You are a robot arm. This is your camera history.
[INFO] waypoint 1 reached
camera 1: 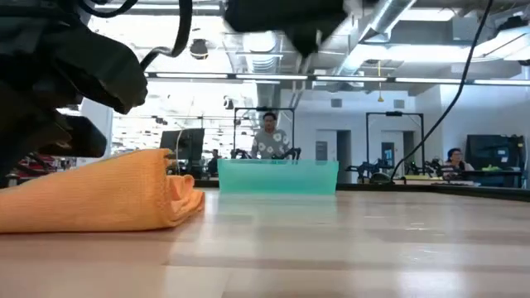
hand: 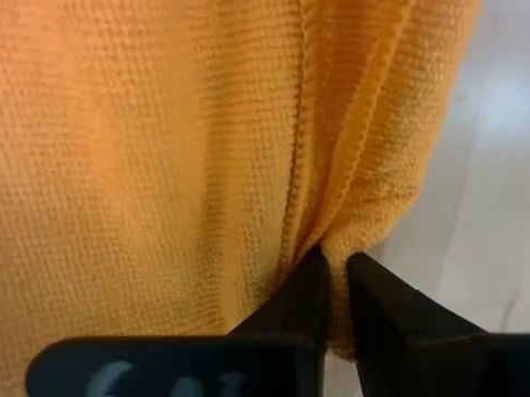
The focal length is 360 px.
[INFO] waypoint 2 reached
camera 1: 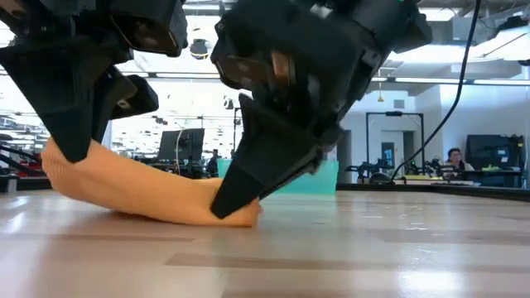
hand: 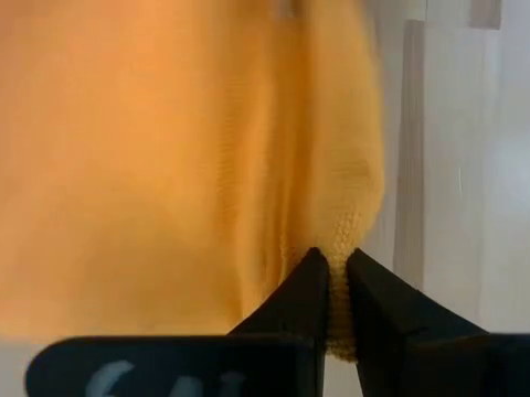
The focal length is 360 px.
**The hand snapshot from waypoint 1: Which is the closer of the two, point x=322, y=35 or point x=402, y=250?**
Point x=322, y=35.

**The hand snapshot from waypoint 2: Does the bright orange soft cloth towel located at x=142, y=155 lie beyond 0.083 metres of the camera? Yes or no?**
Yes.

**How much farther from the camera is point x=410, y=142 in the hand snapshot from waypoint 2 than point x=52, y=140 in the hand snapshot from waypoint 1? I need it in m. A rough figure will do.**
0.06 metres.

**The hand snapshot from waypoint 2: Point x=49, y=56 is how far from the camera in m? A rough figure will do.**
0.13 metres.

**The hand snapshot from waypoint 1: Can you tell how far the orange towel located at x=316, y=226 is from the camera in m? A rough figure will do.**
0.10 metres.

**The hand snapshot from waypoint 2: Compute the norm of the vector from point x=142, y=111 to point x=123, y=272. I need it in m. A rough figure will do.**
0.06 metres.

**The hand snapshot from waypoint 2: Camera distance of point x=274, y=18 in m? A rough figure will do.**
0.13 metres.

